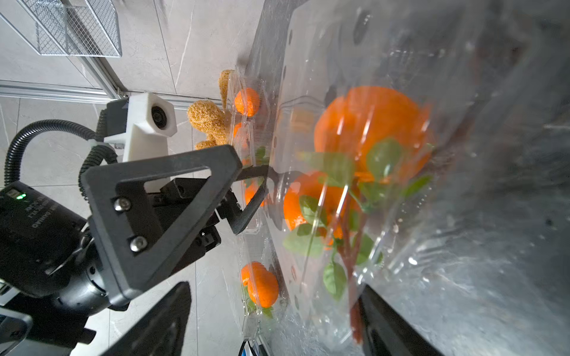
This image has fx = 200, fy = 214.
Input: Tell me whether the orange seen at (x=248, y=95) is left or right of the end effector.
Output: left
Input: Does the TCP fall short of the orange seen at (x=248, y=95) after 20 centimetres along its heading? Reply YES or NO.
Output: YES
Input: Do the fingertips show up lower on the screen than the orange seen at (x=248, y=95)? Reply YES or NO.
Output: YES
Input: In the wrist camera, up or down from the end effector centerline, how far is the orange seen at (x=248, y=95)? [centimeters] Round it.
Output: up 5 centimetres
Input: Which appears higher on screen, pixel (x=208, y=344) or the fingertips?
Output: the fingertips
